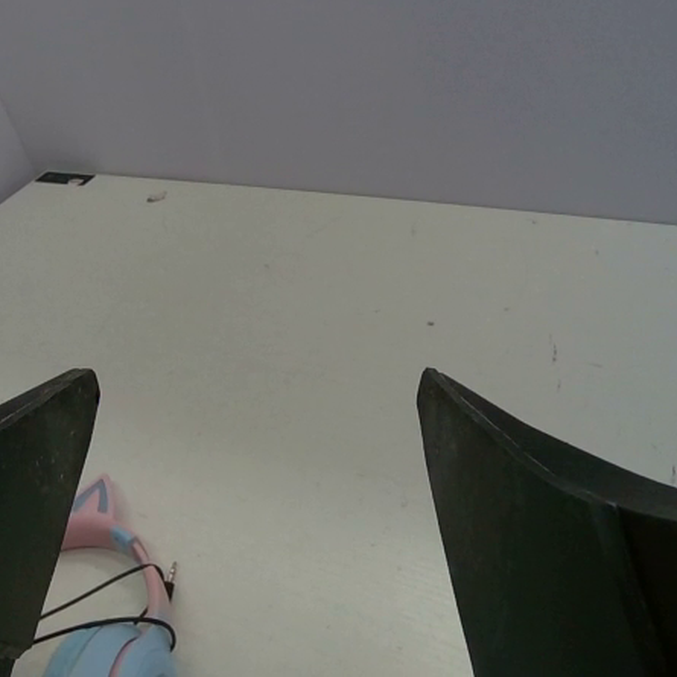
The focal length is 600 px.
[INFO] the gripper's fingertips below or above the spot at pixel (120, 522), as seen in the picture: above
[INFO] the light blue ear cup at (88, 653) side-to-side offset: left by 9.5 cm
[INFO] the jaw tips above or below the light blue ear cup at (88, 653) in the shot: above
